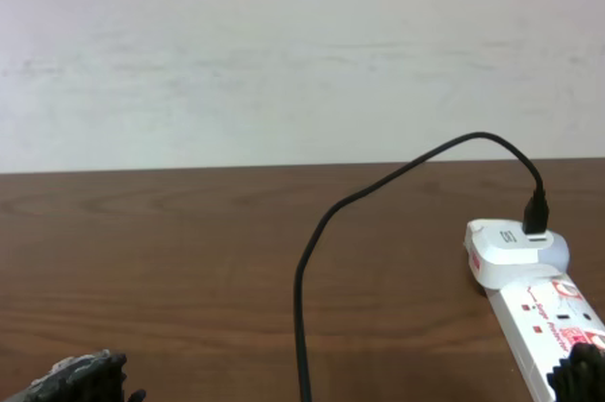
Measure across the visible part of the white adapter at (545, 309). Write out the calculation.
Real size ≈ 6.6 cm
Opposite edges: (504, 330), (580, 292)
Size in the image = √((580 - 504)² + (330 - 292)²) = 85 px
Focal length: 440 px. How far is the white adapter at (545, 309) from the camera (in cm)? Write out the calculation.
Depth = focal length × real size / size in the image = 440 × 6.6 / 85 = 34.2 cm
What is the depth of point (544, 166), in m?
0.586
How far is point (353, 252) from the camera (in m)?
0.421
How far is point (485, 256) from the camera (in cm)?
33.0
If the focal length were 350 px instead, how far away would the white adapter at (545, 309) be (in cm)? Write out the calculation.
Depth = focal length × real size / size in the image = 350 × 6.6 / 85 = 27.2 cm
